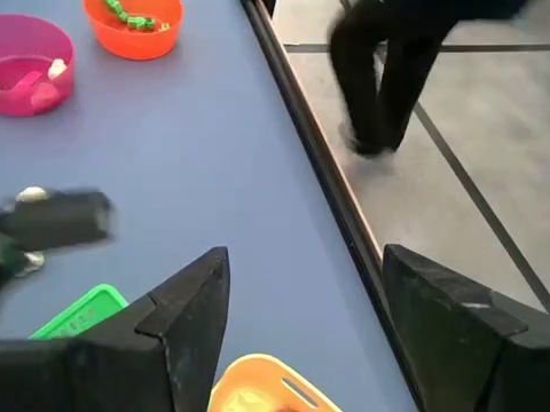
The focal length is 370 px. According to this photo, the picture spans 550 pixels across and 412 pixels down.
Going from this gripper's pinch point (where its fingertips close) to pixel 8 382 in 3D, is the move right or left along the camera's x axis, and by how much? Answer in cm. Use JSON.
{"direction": "left", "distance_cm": 3.5}

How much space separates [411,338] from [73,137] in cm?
39.3

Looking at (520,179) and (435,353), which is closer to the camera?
(435,353)

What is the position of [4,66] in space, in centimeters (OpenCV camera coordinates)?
(-30.0, -15.4, 40.5)

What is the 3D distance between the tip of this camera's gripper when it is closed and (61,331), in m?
0.217

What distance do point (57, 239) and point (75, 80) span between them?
35.7 cm

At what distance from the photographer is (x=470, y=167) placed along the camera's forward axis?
1.721m

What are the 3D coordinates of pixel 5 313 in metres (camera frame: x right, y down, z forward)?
(-0.210, 0.083, 0.286)

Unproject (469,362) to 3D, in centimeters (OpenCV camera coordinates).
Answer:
(3.6, 2.9, 6.9)

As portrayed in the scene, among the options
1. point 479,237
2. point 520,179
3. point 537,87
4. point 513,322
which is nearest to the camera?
point 513,322

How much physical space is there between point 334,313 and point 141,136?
271mm

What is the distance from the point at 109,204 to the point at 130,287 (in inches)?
7.62

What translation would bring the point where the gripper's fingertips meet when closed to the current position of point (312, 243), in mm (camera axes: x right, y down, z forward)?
(29, 20, 275)

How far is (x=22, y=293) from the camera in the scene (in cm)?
29.5

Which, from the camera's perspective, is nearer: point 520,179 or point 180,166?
point 180,166

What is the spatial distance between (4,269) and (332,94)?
1755 millimetres

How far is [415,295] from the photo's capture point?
8.8cm

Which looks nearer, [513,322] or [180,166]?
[513,322]

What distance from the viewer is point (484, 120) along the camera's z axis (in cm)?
193.4

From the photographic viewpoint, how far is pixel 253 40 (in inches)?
21.22

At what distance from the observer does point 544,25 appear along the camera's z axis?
2726 mm

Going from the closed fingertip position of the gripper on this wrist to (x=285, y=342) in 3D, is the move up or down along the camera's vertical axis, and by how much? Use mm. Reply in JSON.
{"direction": "down", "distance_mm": 101}

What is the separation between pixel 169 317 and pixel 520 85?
269.7cm

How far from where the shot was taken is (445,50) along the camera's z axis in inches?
87.43

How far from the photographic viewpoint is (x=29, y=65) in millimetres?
415

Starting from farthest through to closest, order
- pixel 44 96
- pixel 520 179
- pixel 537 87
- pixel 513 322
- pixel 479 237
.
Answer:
pixel 537 87, pixel 520 179, pixel 479 237, pixel 44 96, pixel 513 322

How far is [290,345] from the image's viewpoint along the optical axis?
1.067ft
